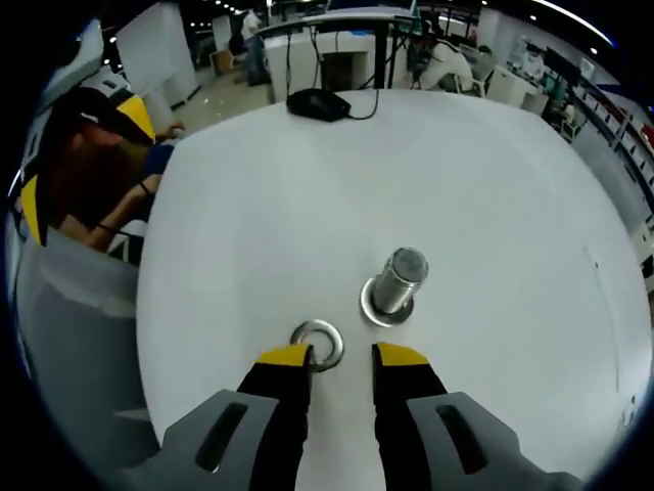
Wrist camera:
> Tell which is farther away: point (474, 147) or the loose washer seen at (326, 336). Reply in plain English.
Between point (474, 147) and the loose washer seen at (326, 336), the one lying at greater depth is point (474, 147).
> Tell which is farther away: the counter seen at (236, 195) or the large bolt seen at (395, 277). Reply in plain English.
Between the counter seen at (236, 195) and the large bolt seen at (395, 277), the one lying at greater depth is the counter.
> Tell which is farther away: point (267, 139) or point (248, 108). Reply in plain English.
Between point (267, 139) and point (248, 108), the one lying at greater depth is point (248, 108).
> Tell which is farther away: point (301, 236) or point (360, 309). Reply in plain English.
Between point (301, 236) and point (360, 309), the one lying at greater depth is point (301, 236).
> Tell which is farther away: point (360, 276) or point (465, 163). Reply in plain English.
Between point (360, 276) and point (465, 163), the one lying at greater depth is point (465, 163).
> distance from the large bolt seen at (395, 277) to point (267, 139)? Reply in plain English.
The straight-line distance between the large bolt seen at (395, 277) and point (267, 139) is 26.6cm.
